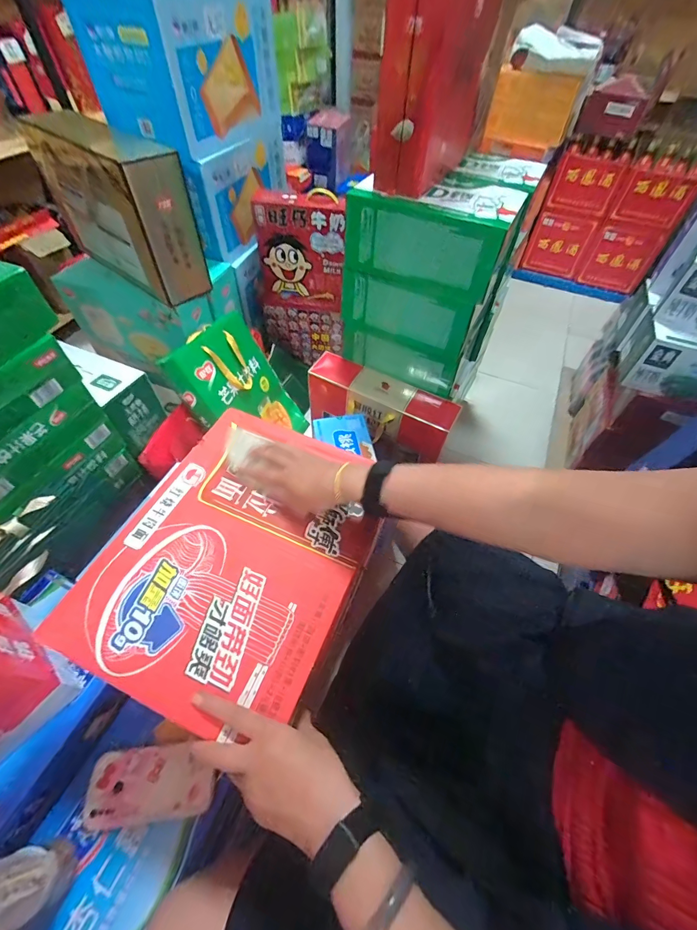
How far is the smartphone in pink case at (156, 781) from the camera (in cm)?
50.9
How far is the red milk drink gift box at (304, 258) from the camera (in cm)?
113.7
